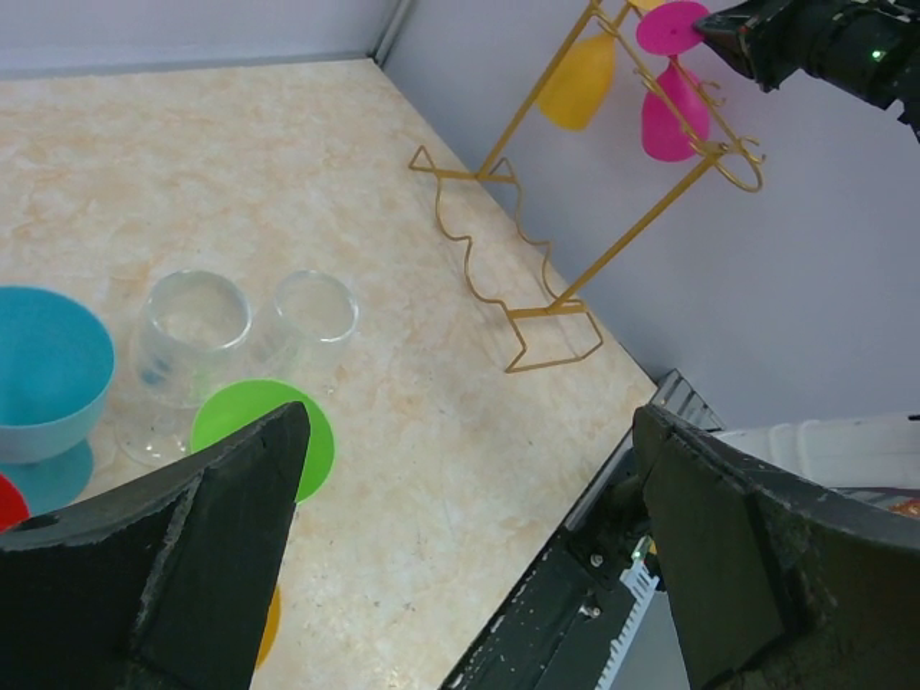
gripper advance to level with the blue disc: 4 in
the blue disc side relative to gripper (left/right): Left
